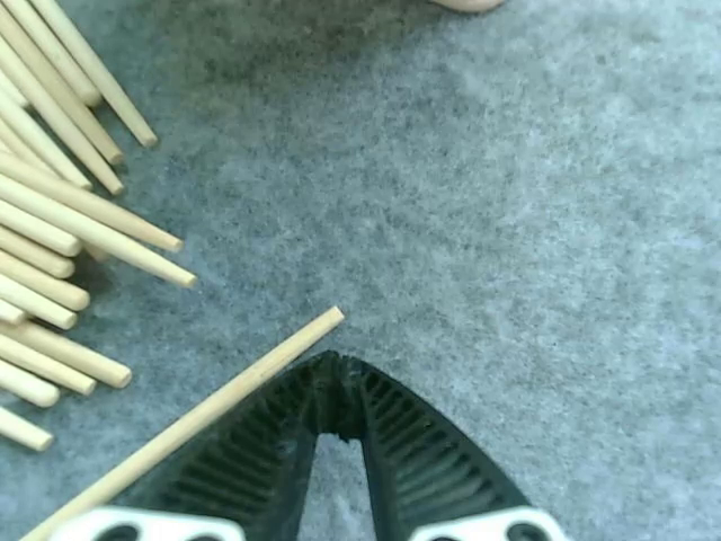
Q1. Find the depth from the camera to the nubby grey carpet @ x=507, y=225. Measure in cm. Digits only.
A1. 14.8

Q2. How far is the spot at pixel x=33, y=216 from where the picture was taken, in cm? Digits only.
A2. 12.8

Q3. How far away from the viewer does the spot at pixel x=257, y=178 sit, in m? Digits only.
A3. 0.147

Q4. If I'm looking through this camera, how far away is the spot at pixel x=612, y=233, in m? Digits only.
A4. 0.148

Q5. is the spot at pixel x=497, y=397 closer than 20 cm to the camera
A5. Yes.

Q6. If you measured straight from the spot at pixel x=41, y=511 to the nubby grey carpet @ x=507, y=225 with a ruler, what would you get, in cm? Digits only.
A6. 14.6

